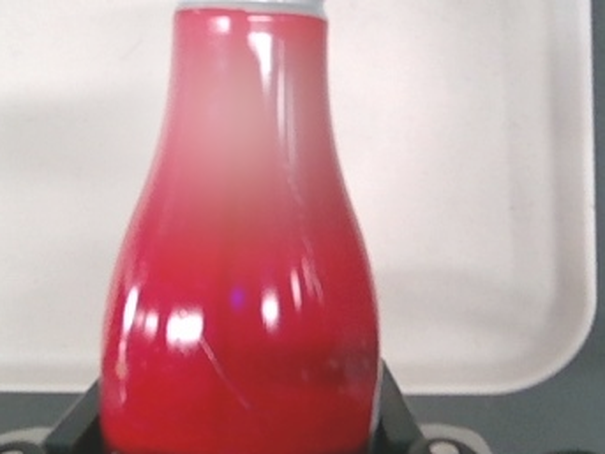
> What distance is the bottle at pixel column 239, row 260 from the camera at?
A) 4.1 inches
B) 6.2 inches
A) 4.1 inches
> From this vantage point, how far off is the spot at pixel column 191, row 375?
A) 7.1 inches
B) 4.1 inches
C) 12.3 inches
B) 4.1 inches
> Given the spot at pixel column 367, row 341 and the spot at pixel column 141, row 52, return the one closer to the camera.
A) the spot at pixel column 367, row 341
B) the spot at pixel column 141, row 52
A) the spot at pixel column 367, row 341
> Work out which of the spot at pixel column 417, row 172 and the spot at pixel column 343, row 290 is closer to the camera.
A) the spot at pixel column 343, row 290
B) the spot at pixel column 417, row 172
A) the spot at pixel column 343, row 290
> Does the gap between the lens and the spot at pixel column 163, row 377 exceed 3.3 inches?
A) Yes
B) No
A) Yes
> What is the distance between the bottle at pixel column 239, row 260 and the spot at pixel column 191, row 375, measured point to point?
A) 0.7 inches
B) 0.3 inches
A) 0.7 inches
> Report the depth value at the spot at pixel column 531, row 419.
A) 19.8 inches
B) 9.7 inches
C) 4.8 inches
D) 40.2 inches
B) 9.7 inches
